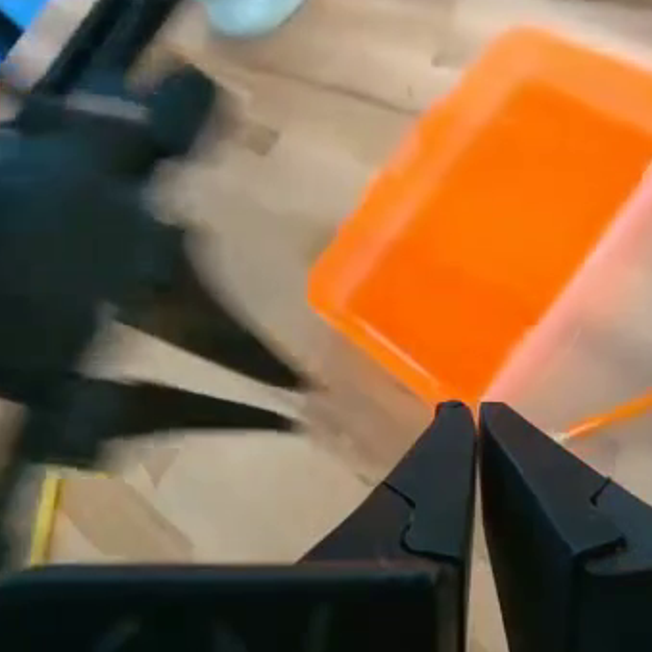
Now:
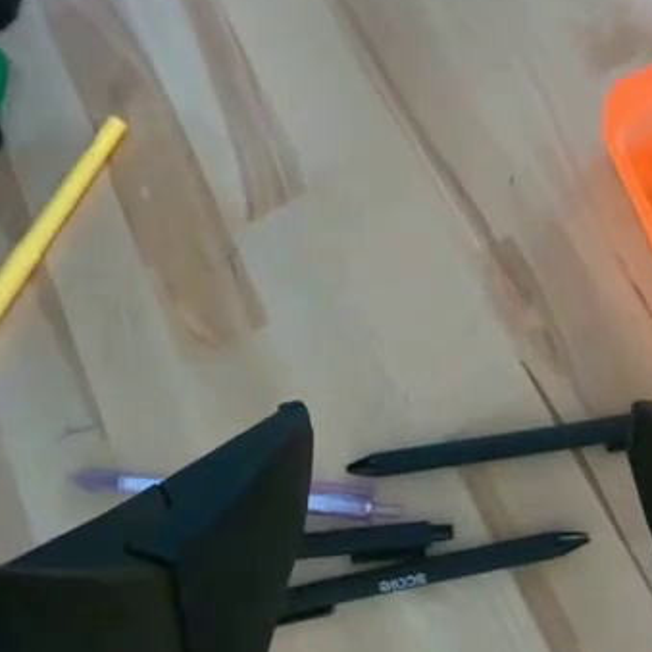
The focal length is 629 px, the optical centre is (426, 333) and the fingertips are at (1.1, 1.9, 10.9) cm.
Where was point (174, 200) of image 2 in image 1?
[106, 504]
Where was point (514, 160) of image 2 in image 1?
[295, 350]
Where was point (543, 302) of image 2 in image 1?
[349, 429]
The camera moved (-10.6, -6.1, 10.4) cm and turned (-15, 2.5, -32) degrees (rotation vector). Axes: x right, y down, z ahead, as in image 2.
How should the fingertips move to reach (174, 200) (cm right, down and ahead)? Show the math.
Same point in image 1: (106, 504)
Lens distortion: small
With the camera's turn undone = (106, 504) rotated by (15, -2.5, 32) degrees = (73, 140)
Shift in x = 73 - 174 = -101 px
Pixels from centre = 73 - 426 = -353 px
Depth = (focal length * move right - pixels from centre * move ahead) / shift = (629 * (-10.6) - (-353) * 10.4) / (-101) = (-6667.4 - (-3671.2)) / (-101) = -2996.2 / (-101) = 29.7 cm
Right of the camera = (x - centre x) * depth / focal length = (174 - 426) * 29.7 / 629 = -11.9 cm
Down from the camera = (y - centre y) * depth / focal length = (200 - 333) * 29.7 / 629 = -6.3 cm
From the fingertips = (right, down, depth) - fingertips = (-11.9, -6.3, 29.7) - (1.1, 1.9, 10.9) = (-13.0, -8.2, 18.8) cm
Between the fingers? no
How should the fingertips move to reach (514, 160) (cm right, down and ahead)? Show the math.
Same point in image 1: (295, 350)
Lens distortion: small
With the camera's turn undone = (295, 350) rotated by (15, -2.5, 32) degrees = (319, 106)
Shift in x = 319 - 514 = -195 px
Pixels from centre = 319 - 426 = -107 px
Depth = (focal length * move right - pixels from centre * move ahead) / shift = (629 * (-10.6) - (-107) * 10.4) / (-195) = (-6667.4 - (-1112.8)) / (-195) = -5554.6 / (-195) = 28.5 cm
Right of the camera = (x - centre x) * depth / focal length = (514 - 426) * 28.5 / 629 = 4.0 cm
Down from the camera = (y - centre y) * depth / focal length = (160 - 333) * 28.5 / 629 = -7.8 cm
From the fingertips = (right, down, depth) - fingertips = (4.0, -7.8, 28.5) - (1.1, 1.9, 10.9) = (2.9, -9.7, 17.6) cm
Between the fingers? no
